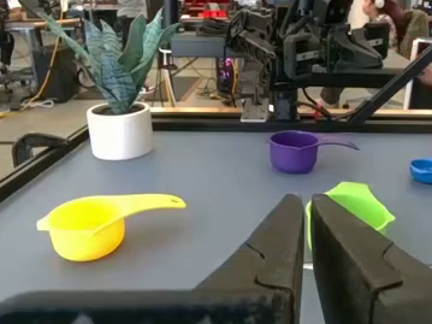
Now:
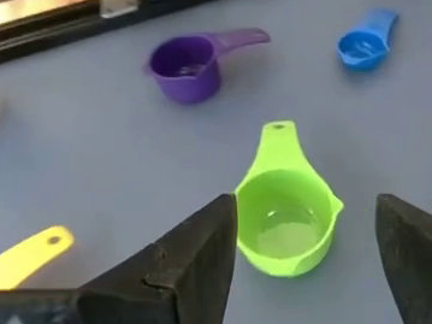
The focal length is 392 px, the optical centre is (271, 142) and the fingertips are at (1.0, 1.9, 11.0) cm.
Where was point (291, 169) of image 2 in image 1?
[358, 196]
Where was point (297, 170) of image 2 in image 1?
[363, 198]
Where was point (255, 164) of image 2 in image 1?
[330, 191]
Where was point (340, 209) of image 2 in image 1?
[391, 220]
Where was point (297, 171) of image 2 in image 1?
[363, 198]
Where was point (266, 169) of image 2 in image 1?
[337, 193]
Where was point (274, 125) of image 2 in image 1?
[351, 182]
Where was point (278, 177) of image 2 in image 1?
[346, 200]
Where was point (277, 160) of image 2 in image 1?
[348, 192]
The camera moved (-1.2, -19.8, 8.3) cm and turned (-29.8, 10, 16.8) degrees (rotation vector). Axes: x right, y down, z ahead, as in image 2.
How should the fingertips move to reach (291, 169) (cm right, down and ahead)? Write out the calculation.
Match in image 1: (358, 196)
Lens distortion: small
Without the rotation = (358, 196) rotated by (29.8, -10, -16.8) degrees = (273, -32)
Parallax in y = -32 - 169 = -201 px
Pixels from centre = -32 - 142 = -174 px
Depth = (focal length * move down - pixels from centre * move ahead) / parallax = (392 * (-19.8) - (-174) * 8.3) / (-201) = (-7761.6 - (-1444.2)) / (-201) = -6317.4 / (-201) = 31.4 cm
Right of the camera = (x - centre x) * depth / focal length = (291 - 271) * 31.4 / 392 = 1.6 cm
Down from the camera = (y - centre y) * depth / focal length = (169 - 142) * 31.4 / 392 = 2.2 cm
Offset = (right, down, depth) - fingertips = (1.6, 2.2, 31.4) - (1.0, 1.9, 11.0) = (0.6, 0.3, 20.4) cm
Between the fingers? no
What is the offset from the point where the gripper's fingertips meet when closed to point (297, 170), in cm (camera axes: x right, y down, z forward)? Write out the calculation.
Match in image 1: (363, 198)
Lens distortion: small
Without the rotation = (363, 198) rotated by (29.8, -10, -16.8) degrees = (278, -31)
Parallax in y = -31 - 170 = -201 px
Pixels from centre = -31 - 142 = -173 px
Depth = (focal length * move down - pixels from centre * move ahead) / parallax = (392 * (-19.8) - (-173) * 8.3) / (-201) = (-7761.6 - (-1435.9)) / (-201) = -6325.7 / (-201) = 31.5 cm
Right of the camera = (x - centre x) * depth / focal length = (297 - 271) * 31.5 / 392 = 2.1 cm
Down from the camera = (y - centre y) * depth / focal length = (170 - 142) * 31.5 / 392 = 2.2 cm
Offset = (right, down, depth) - fingertips = (2.1, 2.2, 31.5) - (1.0, 1.9, 11.0) = (1.1, 0.3, 20.5) cm
Between the fingers? no
